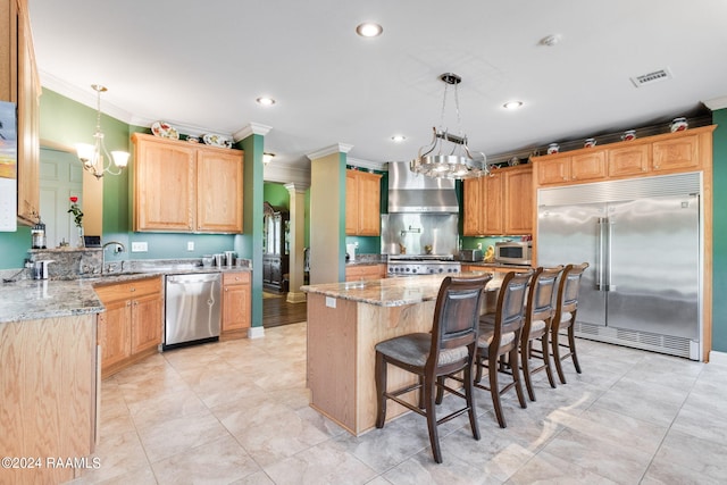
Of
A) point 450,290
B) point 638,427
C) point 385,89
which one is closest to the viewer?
point 450,290

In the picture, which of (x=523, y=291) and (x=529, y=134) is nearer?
(x=523, y=291)

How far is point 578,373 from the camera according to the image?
10.7ft

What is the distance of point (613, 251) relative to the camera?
4.15 meters

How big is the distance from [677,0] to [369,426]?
10.5 ft

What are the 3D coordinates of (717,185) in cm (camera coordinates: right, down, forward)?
(362, -58, 355)

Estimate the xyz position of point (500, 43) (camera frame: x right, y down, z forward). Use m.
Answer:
(1.00, -1.45, 2.53)

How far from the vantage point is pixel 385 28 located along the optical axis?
237 centimetres

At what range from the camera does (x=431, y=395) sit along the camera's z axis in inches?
76.5

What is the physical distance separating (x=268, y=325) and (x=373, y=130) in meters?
3.14

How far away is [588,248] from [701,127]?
162 centimetres

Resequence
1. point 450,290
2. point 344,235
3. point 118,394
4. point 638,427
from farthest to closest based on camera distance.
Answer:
point 344,235, point 118,394, point 638,427, point 450,290

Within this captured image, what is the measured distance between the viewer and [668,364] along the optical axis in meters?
3.53

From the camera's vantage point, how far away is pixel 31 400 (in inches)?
64.1

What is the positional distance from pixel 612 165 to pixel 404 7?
11.5 ft

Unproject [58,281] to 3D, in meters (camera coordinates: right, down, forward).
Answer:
(-2.63, 0.33, 3.00)

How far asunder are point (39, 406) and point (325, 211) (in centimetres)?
420

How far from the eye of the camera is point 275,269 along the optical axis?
859 cm

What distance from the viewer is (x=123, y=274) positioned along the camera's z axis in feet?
11.6

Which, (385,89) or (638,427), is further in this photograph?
(385,89)

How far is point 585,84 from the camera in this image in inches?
125

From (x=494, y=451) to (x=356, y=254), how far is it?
466 cm
